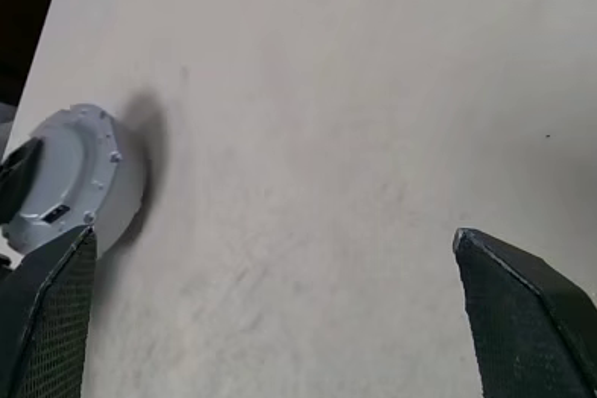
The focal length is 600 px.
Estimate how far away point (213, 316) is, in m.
0.258
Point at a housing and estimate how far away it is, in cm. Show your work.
Position in the image: (82, 175)
Edge pixels: (37, 173), (140, 207)
Size in pixels = √((140 - 37)² + (207 - 173)²) = 108 px
Actual size ≈ 6.0 cm
Distance from the camera = focal length × actual size / size in pixels = 600 × 6.0 / 108 = 33.3 cm
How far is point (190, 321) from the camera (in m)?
0.269
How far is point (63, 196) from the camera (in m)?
0.315
